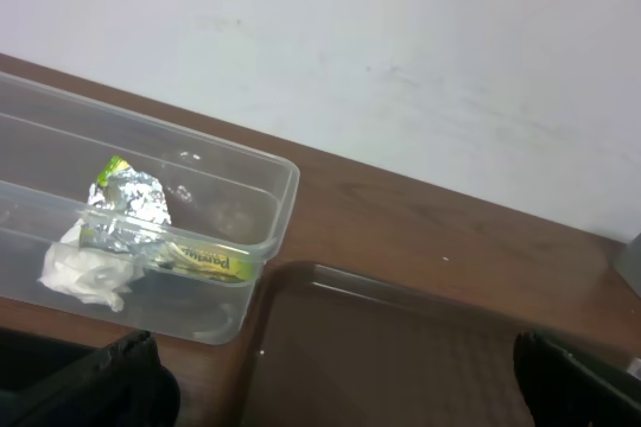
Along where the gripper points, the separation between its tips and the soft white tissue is 5.5in.
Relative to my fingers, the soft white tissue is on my left.
